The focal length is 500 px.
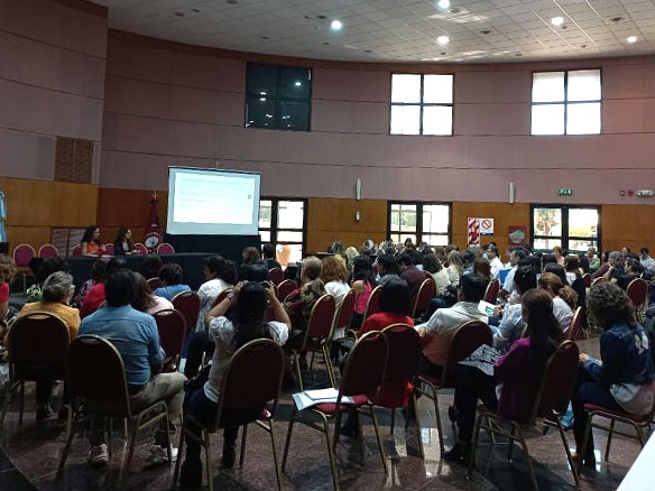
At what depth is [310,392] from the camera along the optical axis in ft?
10.00

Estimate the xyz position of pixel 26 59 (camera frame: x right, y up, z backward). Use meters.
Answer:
(-5.55, 3.44, -9.64)

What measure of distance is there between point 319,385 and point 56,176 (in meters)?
7.88

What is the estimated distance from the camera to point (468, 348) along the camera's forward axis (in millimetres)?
3203

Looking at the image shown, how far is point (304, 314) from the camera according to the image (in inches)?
177

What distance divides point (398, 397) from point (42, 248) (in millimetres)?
8203

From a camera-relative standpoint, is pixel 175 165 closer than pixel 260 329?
No

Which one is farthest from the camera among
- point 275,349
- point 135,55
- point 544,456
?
point 135,55

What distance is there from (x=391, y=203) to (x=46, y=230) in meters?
7.73

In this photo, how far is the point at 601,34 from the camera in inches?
403

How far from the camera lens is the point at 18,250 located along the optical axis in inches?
348

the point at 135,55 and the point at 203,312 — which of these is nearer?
the point at 203,312

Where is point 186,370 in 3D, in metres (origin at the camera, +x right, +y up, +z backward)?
(-1.00, -0.90, -3.65)

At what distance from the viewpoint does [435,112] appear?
13.0 meters

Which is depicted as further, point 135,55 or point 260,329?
point 135,55

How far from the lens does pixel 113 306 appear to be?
2.93 metres

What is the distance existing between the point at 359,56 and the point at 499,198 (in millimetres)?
5095

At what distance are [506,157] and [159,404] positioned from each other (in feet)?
37.4

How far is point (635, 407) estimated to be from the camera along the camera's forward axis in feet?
9.00

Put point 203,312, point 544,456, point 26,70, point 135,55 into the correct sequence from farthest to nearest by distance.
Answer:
point 135,55
point 26,70
point 203,312
point 544,456

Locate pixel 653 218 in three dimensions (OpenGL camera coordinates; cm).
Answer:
(775, 65, -1127)

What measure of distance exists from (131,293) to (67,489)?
1112 millimetres

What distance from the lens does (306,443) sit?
11.5ft
